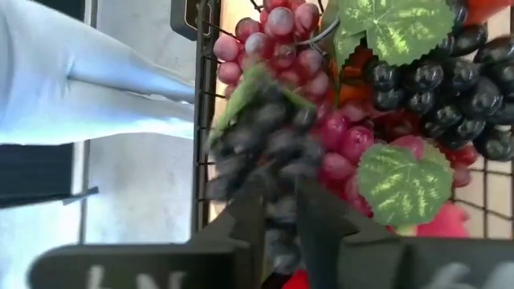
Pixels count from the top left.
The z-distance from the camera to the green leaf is six inches.
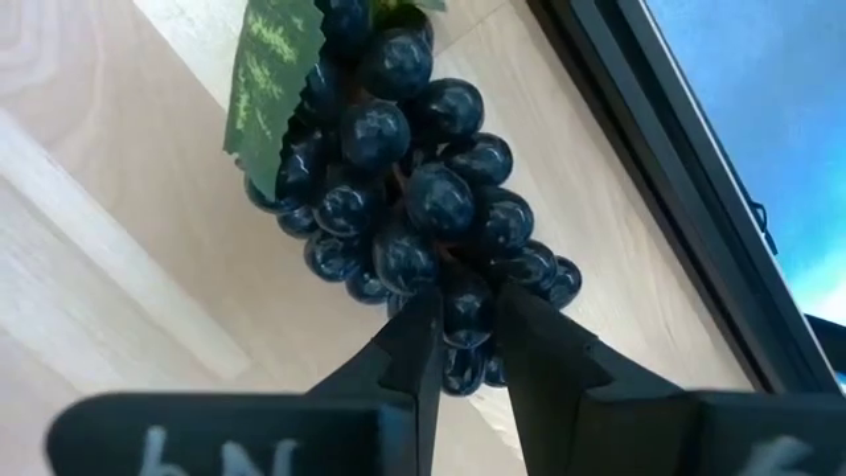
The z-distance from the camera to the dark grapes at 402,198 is four inches.
